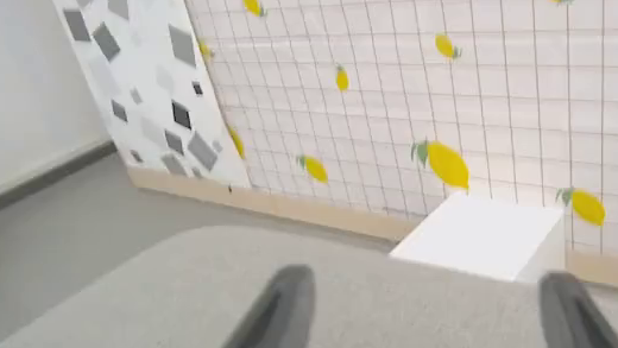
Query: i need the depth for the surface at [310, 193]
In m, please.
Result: 1.352 meters
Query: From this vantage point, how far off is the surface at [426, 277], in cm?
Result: 50.1 centimeters
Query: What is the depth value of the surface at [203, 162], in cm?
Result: 156.4 centimeters
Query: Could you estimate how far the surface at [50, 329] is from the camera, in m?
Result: 0.593 meters
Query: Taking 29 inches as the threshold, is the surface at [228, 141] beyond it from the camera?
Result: Yes
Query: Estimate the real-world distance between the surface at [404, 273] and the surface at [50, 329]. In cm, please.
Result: 34.5 centimeters
